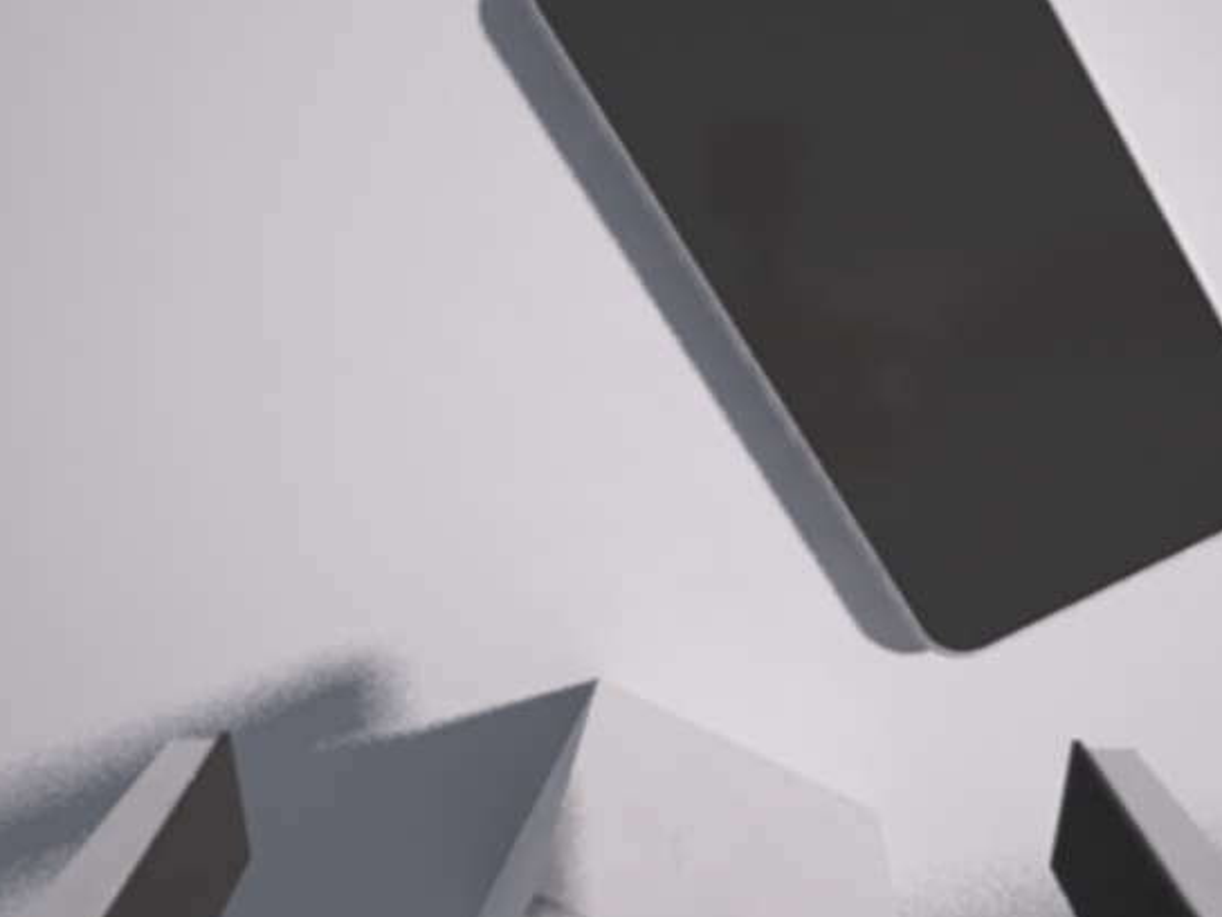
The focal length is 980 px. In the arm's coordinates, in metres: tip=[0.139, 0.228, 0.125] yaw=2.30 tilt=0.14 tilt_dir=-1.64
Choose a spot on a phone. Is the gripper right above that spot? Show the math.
Phone: pixel (919, 237)
Going straight down, the gripper lands at: (692, 523)
Error right in the image ≈ 0.037 m
Error up in the image ≈ 0.054 m
Image right, in the arm's axes = (cos(yaw), sin(yaw)) = (cos(2.30), sin(2.30)) = (-0.666, 0.746)
Image up, in the arm's axes = (-sin(yaw), cos(yaw)) = (-0.746, -0.666)
Move = error right · image right + error up · image up = 0.037 · (-0.666, 0.746) + 0.054 · (-0.746, -0.666) = (-0.065, -0.008) m
Goal = tip + move = (0.139, 0.228) + (-0.065, -0.008) = (0.074, 0.220) m
Length of the move = √((-0.065)² + (-0.008)²) = 0.065 m
Lined up (within 0.02 m)? 0.065 ≥ 0.02, so no
